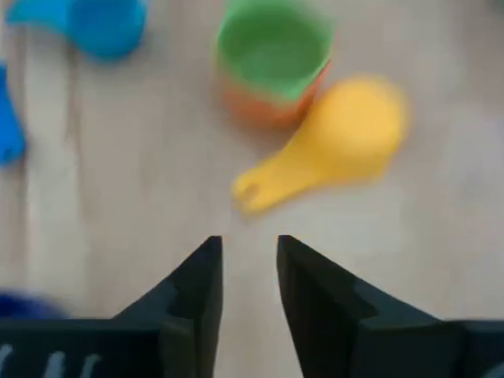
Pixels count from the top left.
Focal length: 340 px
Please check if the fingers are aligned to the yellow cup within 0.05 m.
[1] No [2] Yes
[1]
